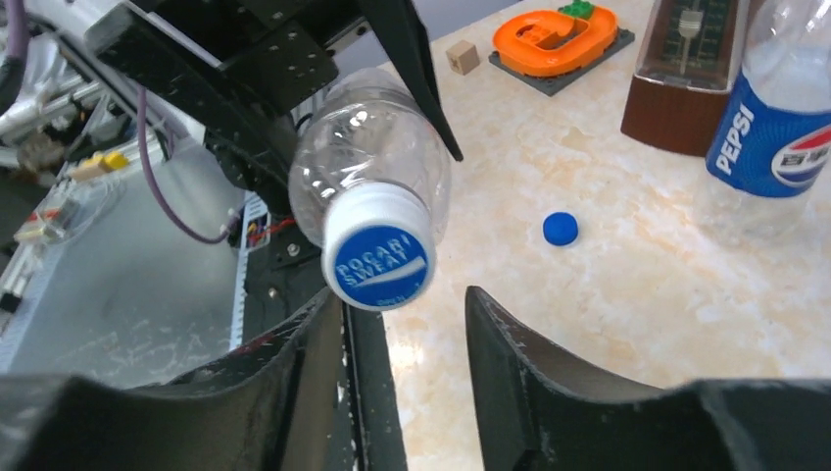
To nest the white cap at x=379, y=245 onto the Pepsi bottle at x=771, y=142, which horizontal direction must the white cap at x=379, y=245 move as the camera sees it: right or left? Right.
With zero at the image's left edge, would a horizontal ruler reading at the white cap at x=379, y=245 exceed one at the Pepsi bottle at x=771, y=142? No.
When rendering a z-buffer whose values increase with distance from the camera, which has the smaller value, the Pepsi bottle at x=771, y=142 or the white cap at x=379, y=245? The white cap.
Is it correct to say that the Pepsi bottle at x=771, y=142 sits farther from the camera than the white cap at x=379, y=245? Yes.
